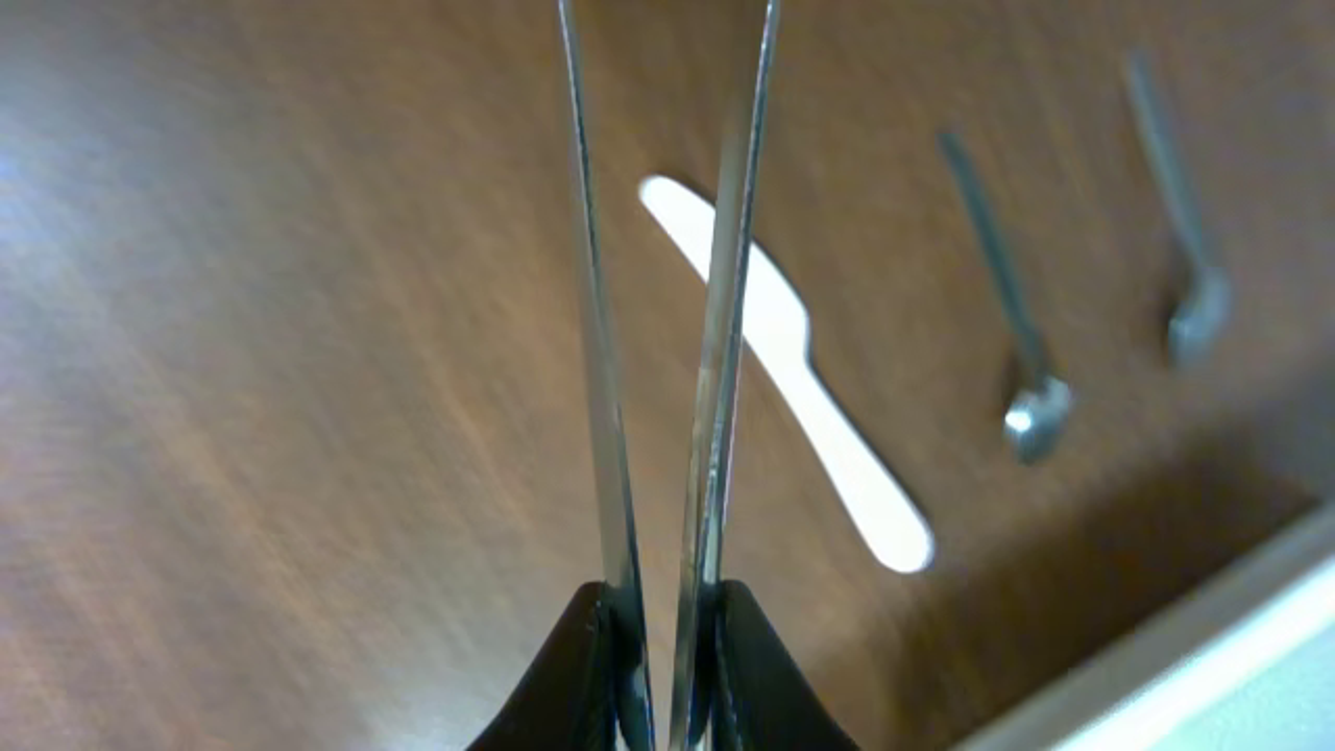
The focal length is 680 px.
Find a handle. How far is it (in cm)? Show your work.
Position in the image: (887, 520)
Edges: (830, 481), (873, 452)
Size in the image = √((873 - 830)² + (481 - 452)²) = 52 px
True size ≈ 2.0 cm
Depth = focal length · true size / size in the image = 680 · 2.0 / 52 = 26.2 cm
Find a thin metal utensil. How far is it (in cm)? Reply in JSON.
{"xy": [1039, 405], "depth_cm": 27.3}
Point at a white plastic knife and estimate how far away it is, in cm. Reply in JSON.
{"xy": [777, 322], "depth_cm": 24.5}
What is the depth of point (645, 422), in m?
0.239
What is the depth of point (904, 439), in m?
0.261
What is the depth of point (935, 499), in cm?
26.7
